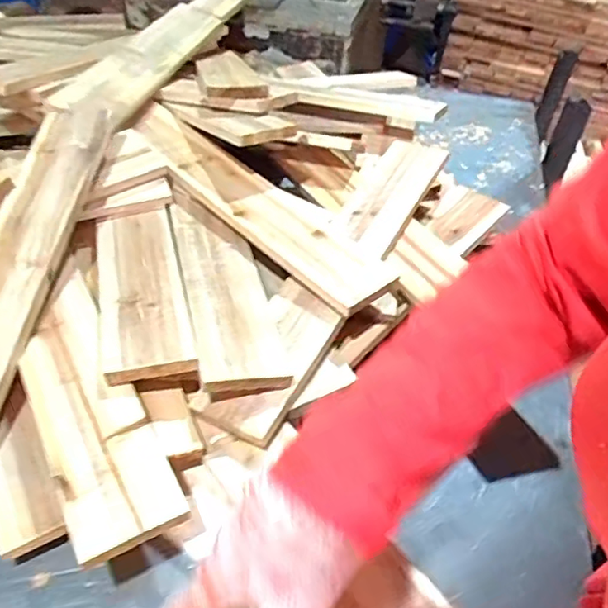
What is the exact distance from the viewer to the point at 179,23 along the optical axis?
0.98m

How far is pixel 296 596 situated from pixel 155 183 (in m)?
0.54

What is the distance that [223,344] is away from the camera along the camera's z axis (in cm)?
53.1

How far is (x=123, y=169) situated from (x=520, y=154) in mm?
664

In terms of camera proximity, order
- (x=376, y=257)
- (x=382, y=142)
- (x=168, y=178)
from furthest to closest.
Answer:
(x=382, y=142)
(x=168, y=178)
(x=376, y=257)

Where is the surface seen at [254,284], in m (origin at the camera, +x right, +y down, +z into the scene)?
(-0.053, -0.021, 0.620)

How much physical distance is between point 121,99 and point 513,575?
0.69 metres

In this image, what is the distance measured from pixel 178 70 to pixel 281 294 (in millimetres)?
495

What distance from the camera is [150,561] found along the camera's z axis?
461mm

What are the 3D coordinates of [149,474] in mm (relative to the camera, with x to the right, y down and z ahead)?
(-120, 132, 449)

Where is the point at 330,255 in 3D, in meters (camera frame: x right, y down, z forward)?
(0.029, -0.053, 0.633)

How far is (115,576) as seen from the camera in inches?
17.64

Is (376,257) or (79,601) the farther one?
(376,257)

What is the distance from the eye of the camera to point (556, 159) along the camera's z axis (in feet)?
3.37

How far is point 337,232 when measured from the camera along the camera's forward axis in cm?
66.8

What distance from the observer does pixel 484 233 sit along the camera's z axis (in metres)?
0.75

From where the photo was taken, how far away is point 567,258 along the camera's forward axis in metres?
0.32

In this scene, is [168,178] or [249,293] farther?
[168,178]

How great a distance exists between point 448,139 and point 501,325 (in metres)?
0.78

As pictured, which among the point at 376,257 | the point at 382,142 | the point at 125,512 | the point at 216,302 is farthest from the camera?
the point at 382,142

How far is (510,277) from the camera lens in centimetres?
34.3

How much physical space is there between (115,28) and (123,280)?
90.7 cm

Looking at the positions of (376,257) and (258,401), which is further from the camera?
(376,257)
